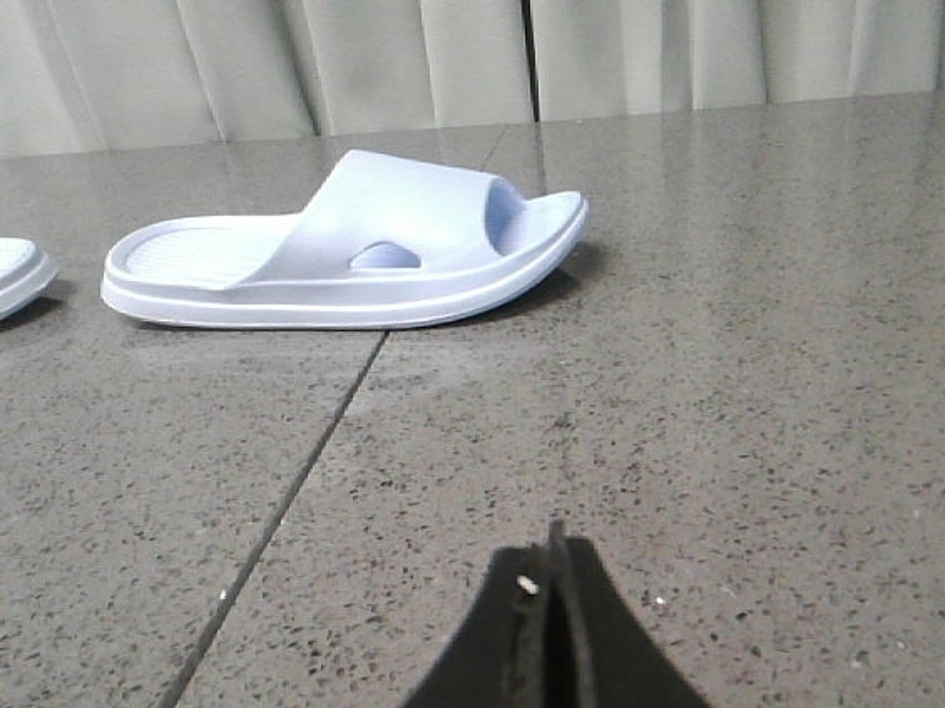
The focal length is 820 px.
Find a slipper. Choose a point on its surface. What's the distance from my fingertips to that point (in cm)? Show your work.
Where the fingertips would meet: pixel (551, 608), depth ≈ 11.7 cm
Slipper: pixel (403, 241), depth ≈ 36.3 cm
Forward = object depth - fingertip depth = 36.3 - 11.7 = 24.6 cm
Right of the fingertips ≈ -5.9 cm
Down from the fingertips ≈ -9.4 cm
Straight-line distance = √(forward² + right² + down²) = √(24.6² + (-5.9)² + (-9.4)²) = 27.0 cm
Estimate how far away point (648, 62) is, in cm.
68.2
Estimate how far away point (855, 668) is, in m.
0.187
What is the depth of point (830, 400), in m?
0.284
